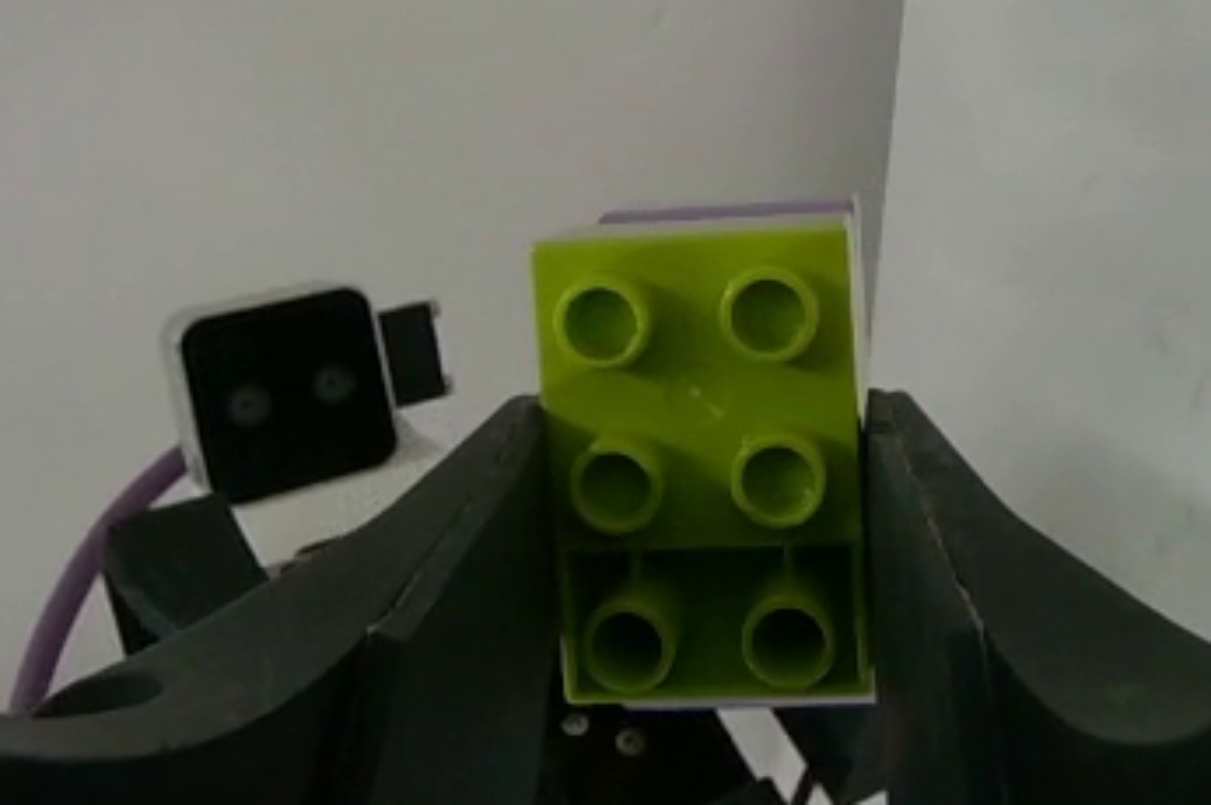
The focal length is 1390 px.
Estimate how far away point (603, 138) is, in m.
0.690
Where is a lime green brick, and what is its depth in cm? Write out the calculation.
Pixel: (701, 344)
Opposite edges: (692, 226), (715, 697)
Apparent span = sqrt((715 - 692)^2 + (697 - 226)^2) = 472 px
True span: about 4.6 cm
Depth = focal length * true span / apparent span = 1390 * 4.6 / 472 = 13.5 cm
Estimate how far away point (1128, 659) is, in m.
0.077
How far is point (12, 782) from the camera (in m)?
0.044
